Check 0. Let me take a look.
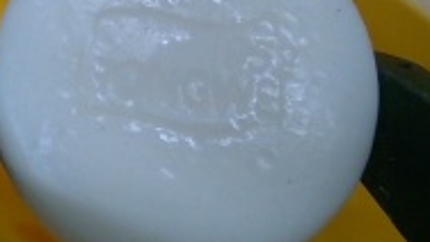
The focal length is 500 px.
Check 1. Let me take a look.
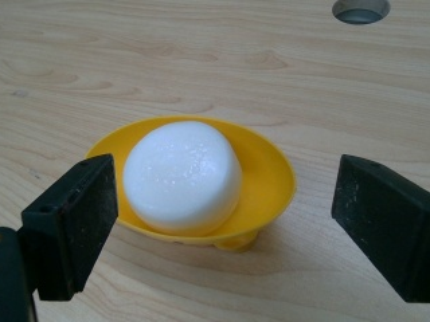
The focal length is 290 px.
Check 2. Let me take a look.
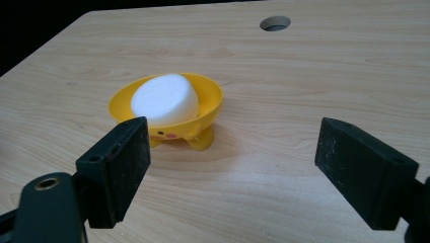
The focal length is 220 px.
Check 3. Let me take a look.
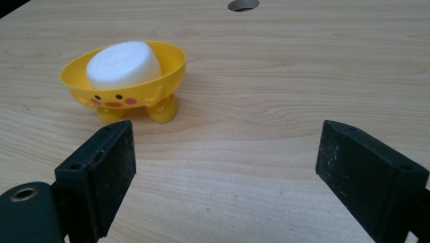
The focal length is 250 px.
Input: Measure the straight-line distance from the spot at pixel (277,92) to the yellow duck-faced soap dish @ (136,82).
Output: 5 inches
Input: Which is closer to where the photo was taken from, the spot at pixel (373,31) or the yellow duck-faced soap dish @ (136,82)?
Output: The yellow duck-faced soap dish @ (136,82)
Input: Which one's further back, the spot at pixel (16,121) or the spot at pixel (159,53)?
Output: The spot at pixel (16,121)
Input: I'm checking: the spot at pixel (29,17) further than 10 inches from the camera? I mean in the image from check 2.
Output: Yes
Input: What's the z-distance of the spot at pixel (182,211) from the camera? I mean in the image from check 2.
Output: 8 inches
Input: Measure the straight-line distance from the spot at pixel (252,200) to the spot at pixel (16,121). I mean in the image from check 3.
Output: 11 inches
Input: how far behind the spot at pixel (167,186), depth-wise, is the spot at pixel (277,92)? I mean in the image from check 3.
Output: 2 inches
